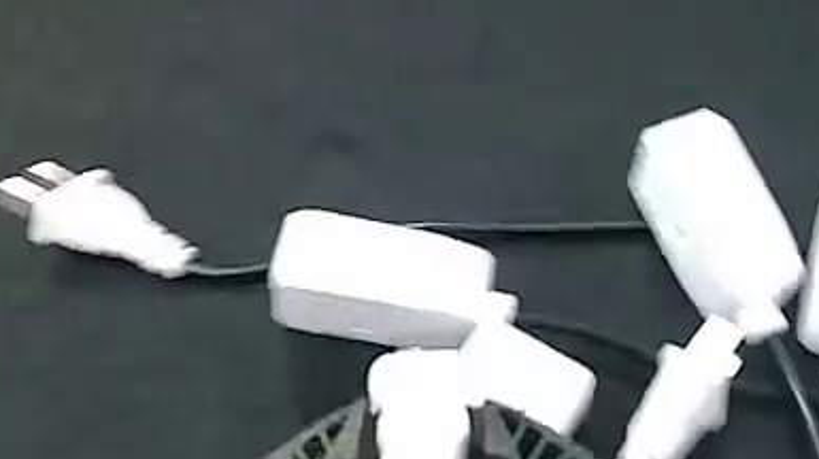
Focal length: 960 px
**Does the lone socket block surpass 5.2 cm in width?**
No.

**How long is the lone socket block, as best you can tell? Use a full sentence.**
In the real world, the longest dimension of the lone socket block is about 5.9 cm.

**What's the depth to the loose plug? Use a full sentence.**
Seen from the camera, the loose plug lies at a depth of 25.1 cm.

